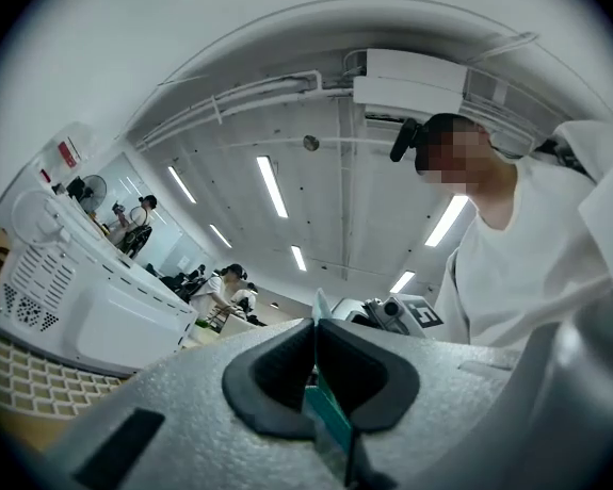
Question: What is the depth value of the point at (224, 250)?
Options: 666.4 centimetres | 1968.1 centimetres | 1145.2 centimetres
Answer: 666.4 centimetres

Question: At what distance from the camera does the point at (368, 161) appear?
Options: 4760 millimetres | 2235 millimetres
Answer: 2235 millimetres

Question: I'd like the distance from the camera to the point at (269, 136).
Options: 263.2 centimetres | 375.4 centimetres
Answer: 263.2 centimetres

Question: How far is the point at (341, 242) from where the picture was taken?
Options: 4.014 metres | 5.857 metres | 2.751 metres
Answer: 4.014 metres

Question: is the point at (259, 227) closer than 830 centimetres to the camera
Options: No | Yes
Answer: Yes

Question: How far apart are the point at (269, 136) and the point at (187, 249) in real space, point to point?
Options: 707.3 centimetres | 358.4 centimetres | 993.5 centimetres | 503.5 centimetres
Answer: 503.5 centimetres

